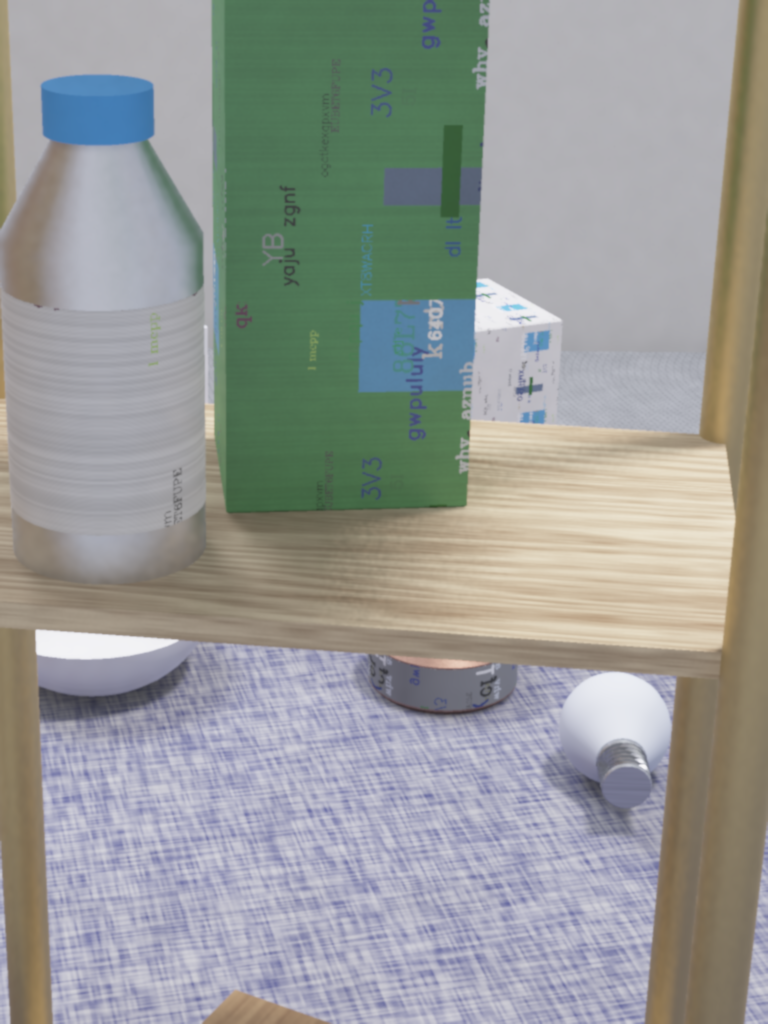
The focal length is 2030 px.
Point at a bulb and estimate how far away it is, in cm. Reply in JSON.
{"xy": [616, 735], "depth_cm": 101.9}
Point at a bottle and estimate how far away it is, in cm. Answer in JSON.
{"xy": [103, 346], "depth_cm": 54.2}
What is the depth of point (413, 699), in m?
1.12
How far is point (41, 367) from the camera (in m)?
0.55
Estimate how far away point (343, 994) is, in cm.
88.6
